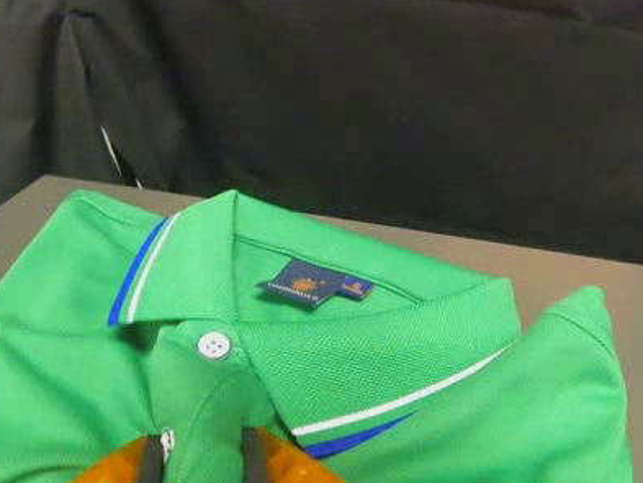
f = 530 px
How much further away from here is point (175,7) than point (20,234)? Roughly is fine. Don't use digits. four hundred twenty-eight millimetres
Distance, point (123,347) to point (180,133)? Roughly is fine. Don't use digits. seven hundred seventy-five millimetres
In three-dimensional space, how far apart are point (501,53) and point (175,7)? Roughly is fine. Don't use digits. five hundred one millimetres
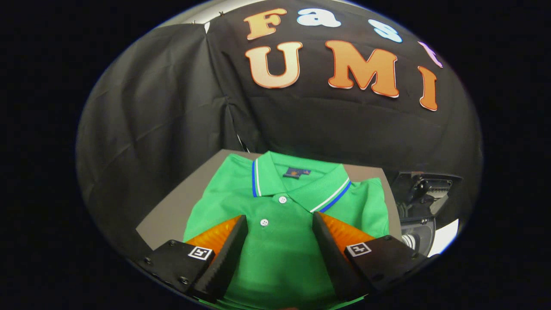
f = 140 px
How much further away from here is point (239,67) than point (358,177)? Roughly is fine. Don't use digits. four hundred fifteen millimetres
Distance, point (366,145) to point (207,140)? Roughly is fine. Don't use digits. nine hundred sixteen millimetres
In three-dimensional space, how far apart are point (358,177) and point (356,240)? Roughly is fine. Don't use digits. one hundred eighty-five millimetres
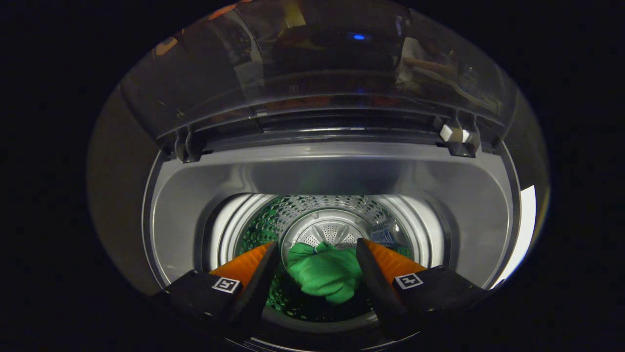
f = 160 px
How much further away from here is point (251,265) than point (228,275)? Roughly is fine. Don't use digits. twenty-one millimetres
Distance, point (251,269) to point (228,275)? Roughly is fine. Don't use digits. twenty millimetres
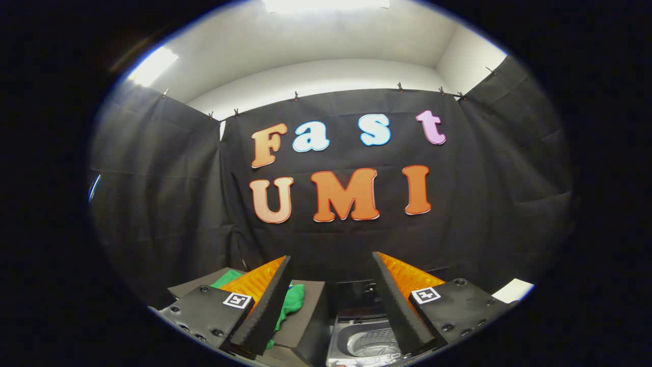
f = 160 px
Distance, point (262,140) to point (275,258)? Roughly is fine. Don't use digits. nine hundred twenty-nine millimetres
